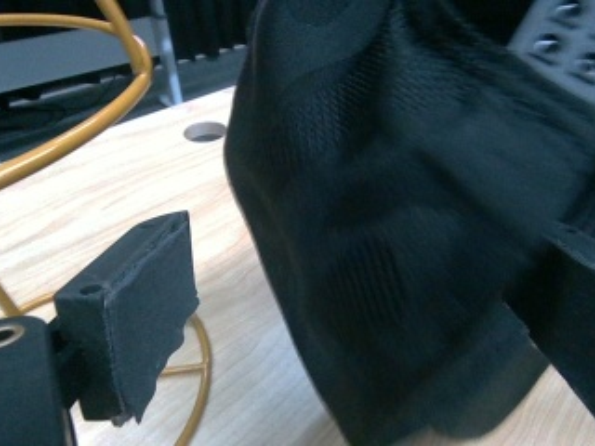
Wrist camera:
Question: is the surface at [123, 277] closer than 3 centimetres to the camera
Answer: no

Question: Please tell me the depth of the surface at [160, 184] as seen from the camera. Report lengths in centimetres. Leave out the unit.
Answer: 39.6

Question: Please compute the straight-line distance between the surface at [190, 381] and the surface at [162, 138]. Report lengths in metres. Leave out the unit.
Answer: 0.307

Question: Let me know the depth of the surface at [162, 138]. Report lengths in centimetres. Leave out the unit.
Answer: 46.5

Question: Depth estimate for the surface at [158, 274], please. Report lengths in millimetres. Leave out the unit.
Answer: 83

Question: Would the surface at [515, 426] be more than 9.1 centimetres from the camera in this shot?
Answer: yes

